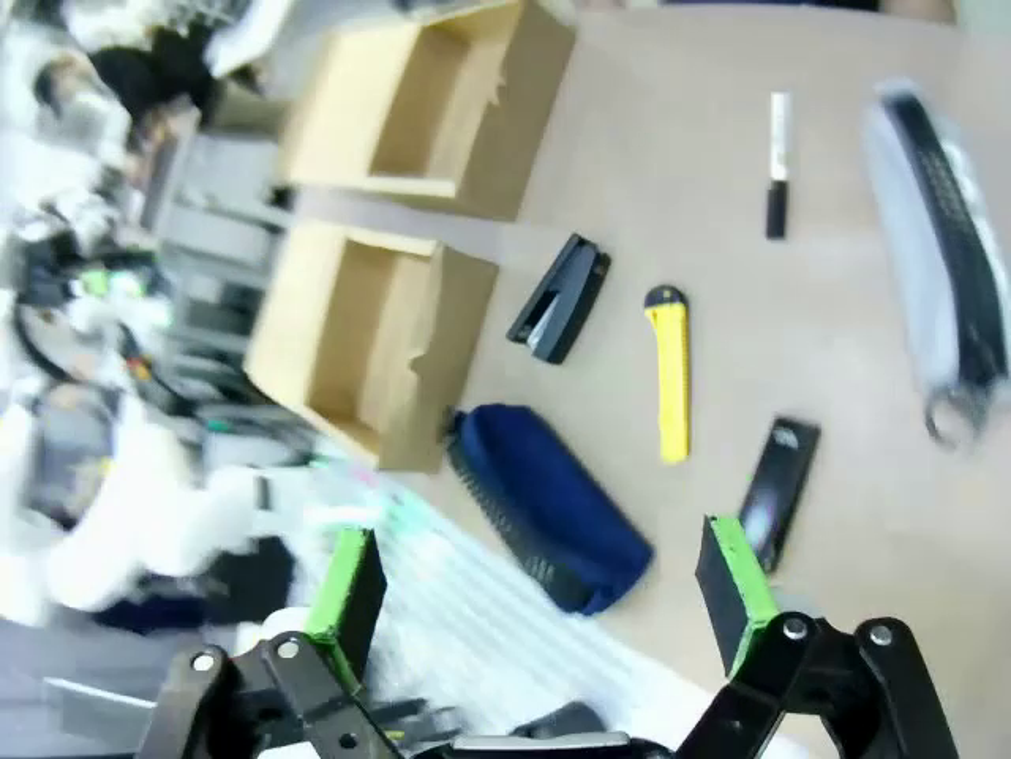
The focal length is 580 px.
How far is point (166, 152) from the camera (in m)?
1.901
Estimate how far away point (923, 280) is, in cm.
33.0
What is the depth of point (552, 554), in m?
0.426
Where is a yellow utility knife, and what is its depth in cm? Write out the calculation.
Position in the image: (665, 301)
Edges: (663, 285), (683, 459)
Span in pixels = √((683 - 663)² + (459 - 285)²) = 175 px
Actual span ≈ 14.3 cm
Depth = focal length · actual span / span in pixels = 580 · 14.3 / 175 = 47.4 cm
